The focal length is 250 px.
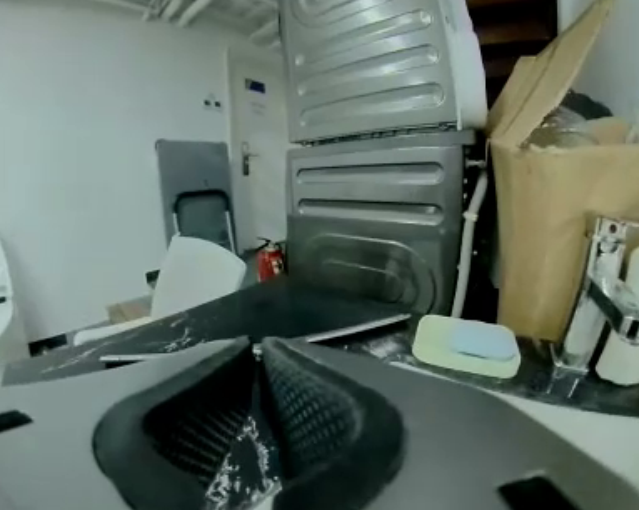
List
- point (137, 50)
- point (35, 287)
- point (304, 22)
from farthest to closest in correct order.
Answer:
point (137, 50) > point (35, 287) > point (304, 22)

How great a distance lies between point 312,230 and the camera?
808mm

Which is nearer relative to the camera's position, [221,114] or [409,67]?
[409,67]

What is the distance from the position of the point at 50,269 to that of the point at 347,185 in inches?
81.54

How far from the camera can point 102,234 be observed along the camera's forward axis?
1475mm

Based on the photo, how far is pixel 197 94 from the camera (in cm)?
185.1

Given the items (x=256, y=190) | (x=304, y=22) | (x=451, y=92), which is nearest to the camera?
(x=451, y=92)

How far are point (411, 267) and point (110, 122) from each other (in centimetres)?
216.5

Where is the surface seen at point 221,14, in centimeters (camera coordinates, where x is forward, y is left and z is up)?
(176.1, 88.9, 250.2)

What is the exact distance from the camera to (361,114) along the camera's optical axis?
61.5cm

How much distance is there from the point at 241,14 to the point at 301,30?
2.392 meters

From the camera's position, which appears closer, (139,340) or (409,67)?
(139,340)

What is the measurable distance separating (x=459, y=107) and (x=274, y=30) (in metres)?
2.724

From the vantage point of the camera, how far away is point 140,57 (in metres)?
1.333

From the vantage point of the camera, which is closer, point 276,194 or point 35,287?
point 35,287

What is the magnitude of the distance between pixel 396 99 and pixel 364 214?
31.0cm

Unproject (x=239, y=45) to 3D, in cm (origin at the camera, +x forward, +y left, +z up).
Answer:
(208.2, 76.9, 228.5)

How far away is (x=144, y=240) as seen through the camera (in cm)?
176.9

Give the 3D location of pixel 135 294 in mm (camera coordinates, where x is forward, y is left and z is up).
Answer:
(1789, 1520, -391)

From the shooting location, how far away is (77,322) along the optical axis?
141.1cm

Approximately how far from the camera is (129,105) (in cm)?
139.2

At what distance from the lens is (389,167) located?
62.6cm

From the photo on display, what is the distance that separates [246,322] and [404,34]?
0.728 m
